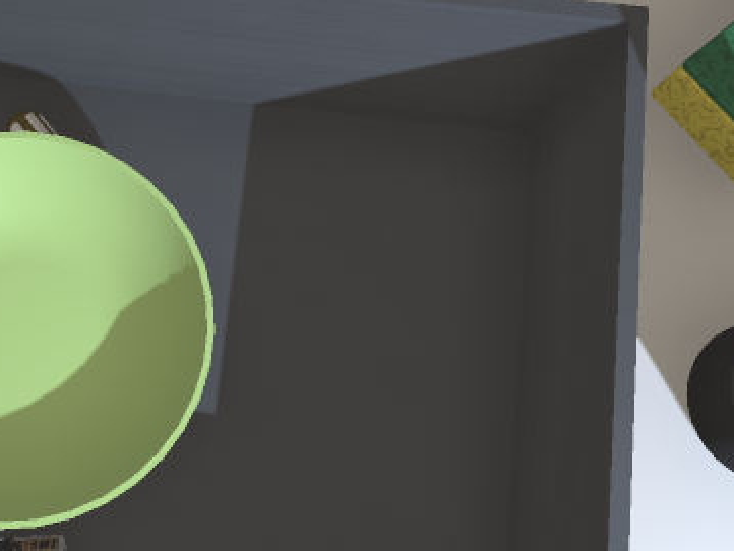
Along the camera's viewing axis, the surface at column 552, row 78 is 16.4 inches out.
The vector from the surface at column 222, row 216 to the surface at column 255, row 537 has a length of 6.1 inches.
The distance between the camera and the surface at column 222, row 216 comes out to 17.7 inches.
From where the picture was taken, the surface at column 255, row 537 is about 16.6 inches away.
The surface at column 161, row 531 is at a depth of 16.3 inches.
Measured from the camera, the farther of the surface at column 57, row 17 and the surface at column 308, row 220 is the surface at column 308, row 220.
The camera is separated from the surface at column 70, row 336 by 16.2 inches.
